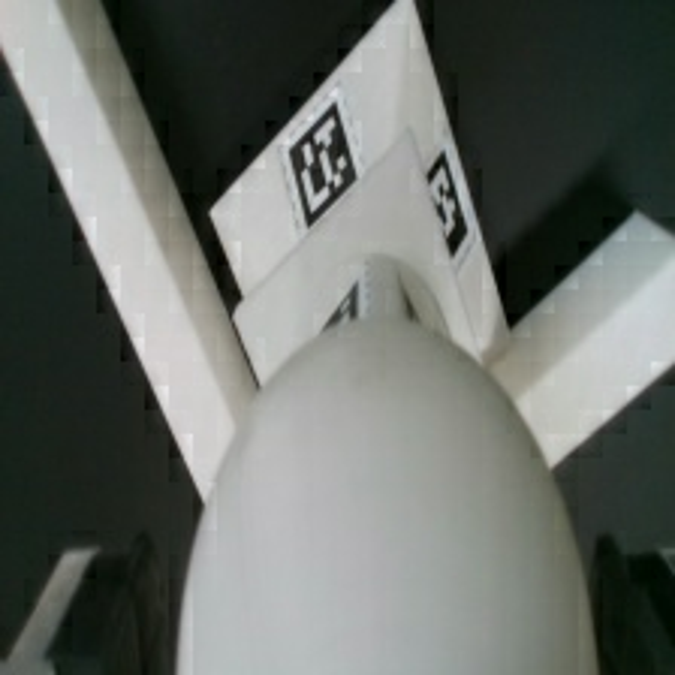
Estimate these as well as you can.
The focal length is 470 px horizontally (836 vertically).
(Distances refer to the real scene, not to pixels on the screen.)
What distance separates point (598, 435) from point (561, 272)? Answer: It comes to 46 mm.
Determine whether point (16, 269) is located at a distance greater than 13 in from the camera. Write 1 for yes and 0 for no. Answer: 0
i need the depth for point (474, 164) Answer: It's about 184 mm away.
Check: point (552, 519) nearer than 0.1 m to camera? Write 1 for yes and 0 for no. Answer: 1
